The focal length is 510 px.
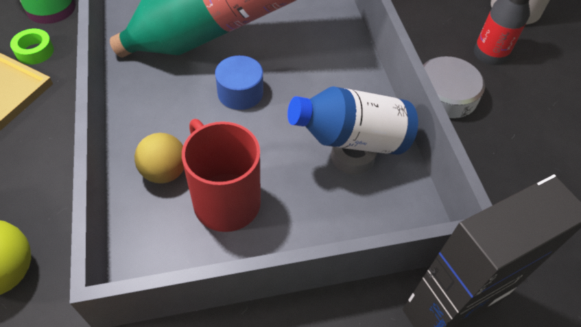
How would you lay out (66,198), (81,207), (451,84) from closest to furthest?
(81,207) → (66,198) → (451,84)

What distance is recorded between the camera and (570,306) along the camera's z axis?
53.1cm

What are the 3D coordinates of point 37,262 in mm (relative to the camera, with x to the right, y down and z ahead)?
(-263, 103, 534)

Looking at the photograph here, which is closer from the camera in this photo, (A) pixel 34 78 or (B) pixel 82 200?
(B) pixel 82 200

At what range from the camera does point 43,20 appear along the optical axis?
734 millimetres

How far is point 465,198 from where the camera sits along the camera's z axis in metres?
0.534

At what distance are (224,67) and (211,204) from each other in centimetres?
20.9

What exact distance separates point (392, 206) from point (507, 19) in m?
0.298

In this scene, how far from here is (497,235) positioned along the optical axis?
36.3cm

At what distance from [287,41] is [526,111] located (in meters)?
0.338

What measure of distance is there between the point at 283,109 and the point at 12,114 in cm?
33.5

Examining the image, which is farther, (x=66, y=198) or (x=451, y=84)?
(x=451, y=84)

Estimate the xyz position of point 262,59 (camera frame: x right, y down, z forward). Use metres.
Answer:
(-0.038, -0.144, 0.712)

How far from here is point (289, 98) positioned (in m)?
0.673

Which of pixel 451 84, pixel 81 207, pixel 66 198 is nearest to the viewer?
pixel 81 207

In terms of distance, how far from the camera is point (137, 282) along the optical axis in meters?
0.448

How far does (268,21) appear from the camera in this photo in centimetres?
75.8

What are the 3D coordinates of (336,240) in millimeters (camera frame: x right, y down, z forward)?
(50, 84, 559)

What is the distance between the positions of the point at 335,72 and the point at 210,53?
0.176 m

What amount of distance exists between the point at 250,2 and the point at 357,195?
258 millimetres

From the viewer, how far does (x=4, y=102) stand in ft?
2.132

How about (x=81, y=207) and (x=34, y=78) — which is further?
(x=34, y=78)

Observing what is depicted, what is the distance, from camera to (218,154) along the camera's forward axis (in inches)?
22.17
